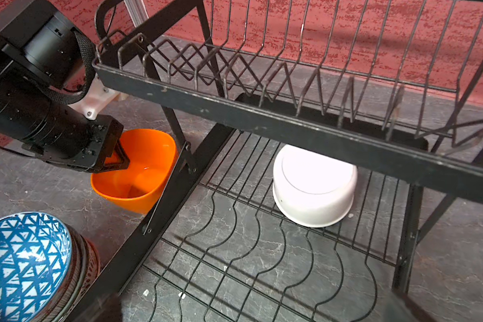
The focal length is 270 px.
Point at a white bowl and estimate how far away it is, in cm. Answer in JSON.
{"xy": [315, 182], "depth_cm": 31.9}
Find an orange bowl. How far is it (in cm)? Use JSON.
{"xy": [131, 187], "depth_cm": 42.3}
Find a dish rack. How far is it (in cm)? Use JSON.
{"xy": [251, 297], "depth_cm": 30.6}
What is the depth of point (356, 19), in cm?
49.4
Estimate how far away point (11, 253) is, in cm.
29.6
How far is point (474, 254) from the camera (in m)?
0.321
